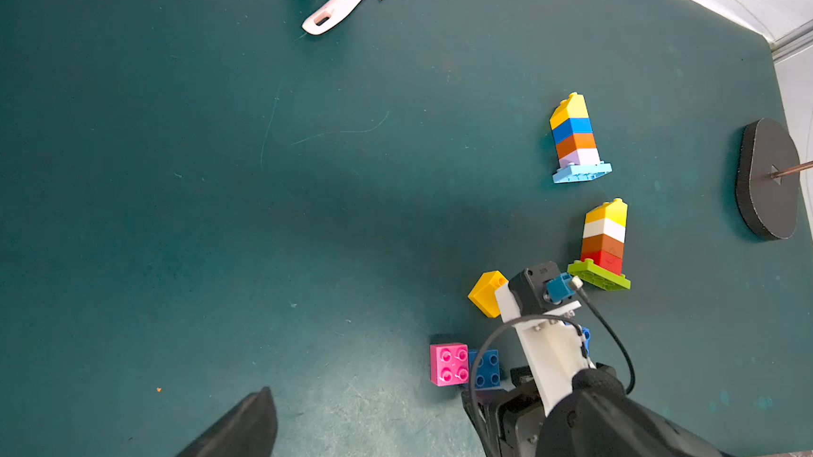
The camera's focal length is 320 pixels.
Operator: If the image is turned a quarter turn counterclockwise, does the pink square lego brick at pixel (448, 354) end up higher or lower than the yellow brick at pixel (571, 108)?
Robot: Lower.
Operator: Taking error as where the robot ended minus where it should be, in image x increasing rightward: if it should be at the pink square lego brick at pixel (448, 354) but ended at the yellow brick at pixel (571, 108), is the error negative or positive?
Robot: Positive.
